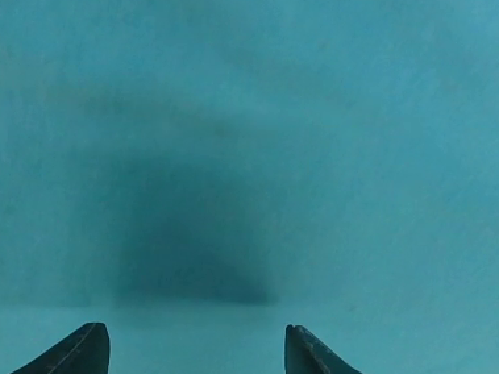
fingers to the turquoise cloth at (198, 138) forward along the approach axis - 3.4 centimetres
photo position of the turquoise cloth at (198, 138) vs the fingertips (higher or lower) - higher
